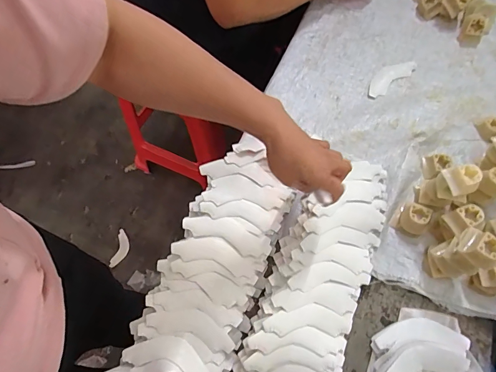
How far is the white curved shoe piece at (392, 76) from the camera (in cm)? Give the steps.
Opposite edges: (367, 96), (414, 61)
Physical span: about 10.7 cm
Apparent span = sqrt((414 - 367)^2 + (96 - 61)^2) = 59 px
Focal length: about 350 px
Depth = focal length * physical span / apparent span = 350 * 10.7 / 59 = 63.5 cm
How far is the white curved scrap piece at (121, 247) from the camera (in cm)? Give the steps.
Opposite edges: (123, 229), (111, 268)
Physical span: about 14.0 cm
Apparent span = sqrt((123 - 111)^2 + (268 - 229)^2) = 41 px
Depth = focal length * physical span / apparent span = 350 * 14.0 / 41 = 119.5 cm
